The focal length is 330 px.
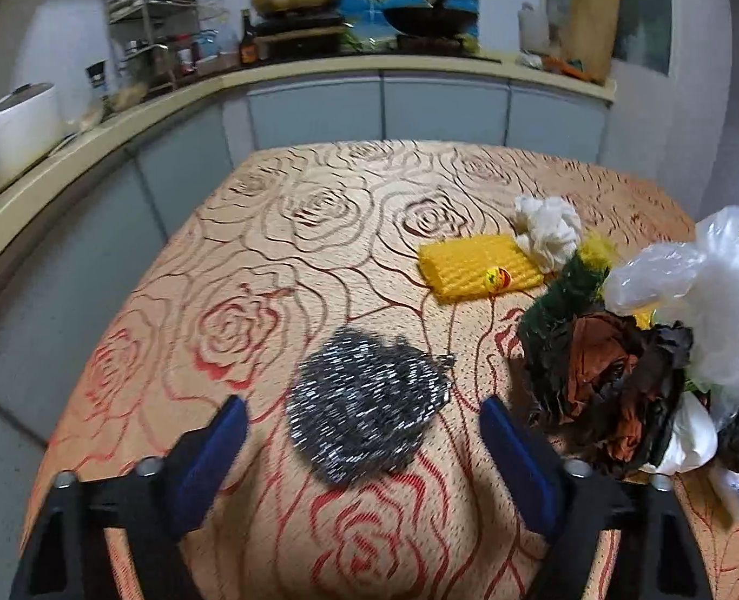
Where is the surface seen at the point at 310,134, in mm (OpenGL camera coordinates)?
(-162, 463, -841)

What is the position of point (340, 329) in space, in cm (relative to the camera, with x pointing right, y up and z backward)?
(-1.7, -1.6, -18.6)

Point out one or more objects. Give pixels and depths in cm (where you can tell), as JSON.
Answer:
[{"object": "rose-patterned tablecloth", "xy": [275, 257], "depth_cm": 23.9}, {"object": "rice cooker", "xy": [10, 132]}, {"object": "steel-wool scrubber", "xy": [367, 405], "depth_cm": 11.4}, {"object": "kitchen counter", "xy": [64, 153]}]

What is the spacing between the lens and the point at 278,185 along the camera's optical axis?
0.332 metres

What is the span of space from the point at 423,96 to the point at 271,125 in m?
0.422

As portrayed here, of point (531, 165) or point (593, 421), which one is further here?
point (531, 165)

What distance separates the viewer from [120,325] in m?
0.195

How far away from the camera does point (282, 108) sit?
779mm

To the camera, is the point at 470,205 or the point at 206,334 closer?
the point at 206,334

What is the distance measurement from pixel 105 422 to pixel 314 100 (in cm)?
87.8

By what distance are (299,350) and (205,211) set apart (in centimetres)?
21.9

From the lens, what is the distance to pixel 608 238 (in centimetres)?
25.1

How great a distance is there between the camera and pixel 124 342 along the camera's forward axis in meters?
0.183

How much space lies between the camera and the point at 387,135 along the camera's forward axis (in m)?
0.853

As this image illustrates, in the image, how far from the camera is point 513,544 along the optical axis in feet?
0.325

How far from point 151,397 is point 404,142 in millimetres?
403

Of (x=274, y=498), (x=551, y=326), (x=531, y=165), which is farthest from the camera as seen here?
(x=531, y=165)

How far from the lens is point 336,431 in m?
0.114
